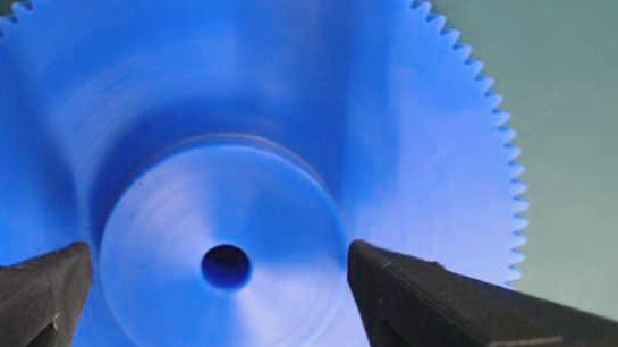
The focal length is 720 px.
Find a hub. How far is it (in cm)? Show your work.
Location: (222, 284)
Edge pixels: (201, 267), (251, 267)
Size in pixels = 251 - 201 = 50 px
Real size ≈ 1.2 cm
Distance from the camera = focal length * real size / size in pixels = 720 * 1.2 / 50 = 17.3 cm
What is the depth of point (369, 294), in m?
0.151
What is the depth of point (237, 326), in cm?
17.7
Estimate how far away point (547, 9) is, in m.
0.180
